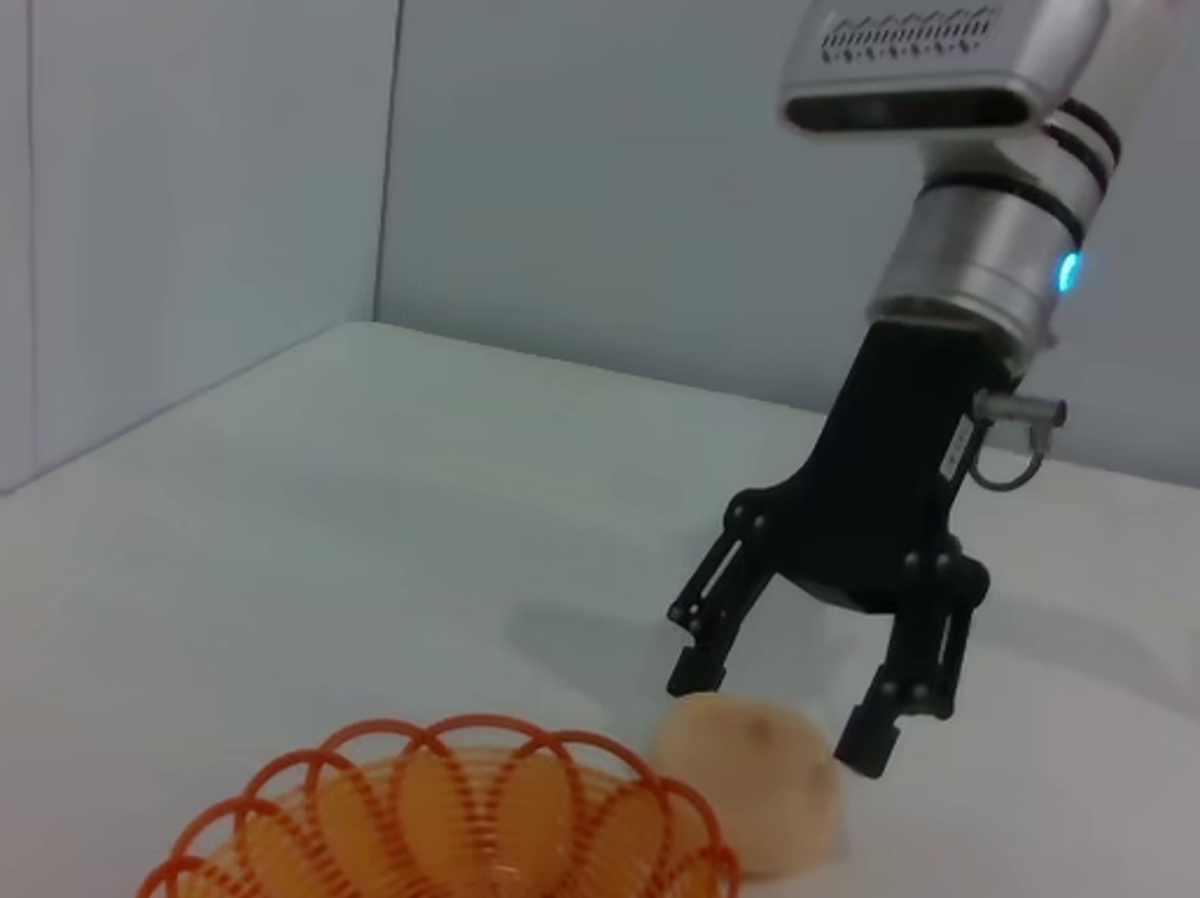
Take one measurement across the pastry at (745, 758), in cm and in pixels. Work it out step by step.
True size ≈ 6.8 cm
Opposite edges: (692, 696), (829, 857)
Apparent size = √((829 − 692)² + (857 − 696)²) = 211 px
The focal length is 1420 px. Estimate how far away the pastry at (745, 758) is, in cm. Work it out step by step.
Distance from the camera = focal length × true size / apparent size = 1420 × 6.8 / 211 = 45.8 cm
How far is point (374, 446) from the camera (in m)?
0.762
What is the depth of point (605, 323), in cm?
94.2
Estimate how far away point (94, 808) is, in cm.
45.0
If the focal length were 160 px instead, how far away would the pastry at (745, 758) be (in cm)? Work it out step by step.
Distance from the camera = focal length × true size / apparent size = 160 × 6.8 / 211 = 5.2 cm
